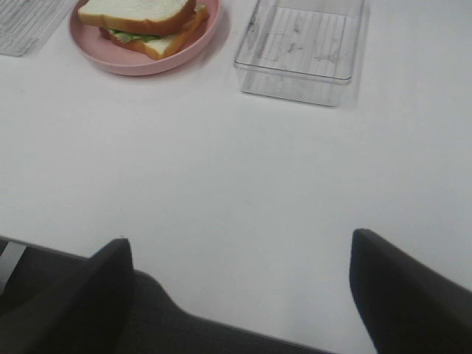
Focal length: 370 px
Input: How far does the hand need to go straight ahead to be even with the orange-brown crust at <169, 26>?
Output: Roughly 40.0 centimeters.
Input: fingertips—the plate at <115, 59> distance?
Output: Roughly 43.4 centimeters.
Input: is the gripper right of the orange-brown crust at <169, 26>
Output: Yes.
